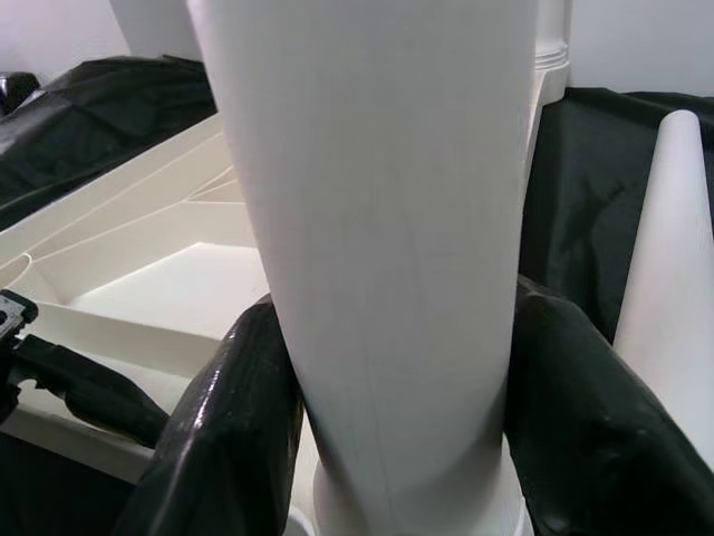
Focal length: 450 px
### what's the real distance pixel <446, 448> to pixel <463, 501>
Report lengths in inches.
Roughly 0.5 inches

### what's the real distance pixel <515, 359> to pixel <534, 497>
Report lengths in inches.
Roughly 0.8 inches

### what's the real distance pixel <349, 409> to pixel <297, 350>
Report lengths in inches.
Roughly 0.5 inches

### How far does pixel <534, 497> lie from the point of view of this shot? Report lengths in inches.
Roughly 2.5 inches

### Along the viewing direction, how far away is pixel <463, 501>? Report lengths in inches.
Roughly 2.8 inches

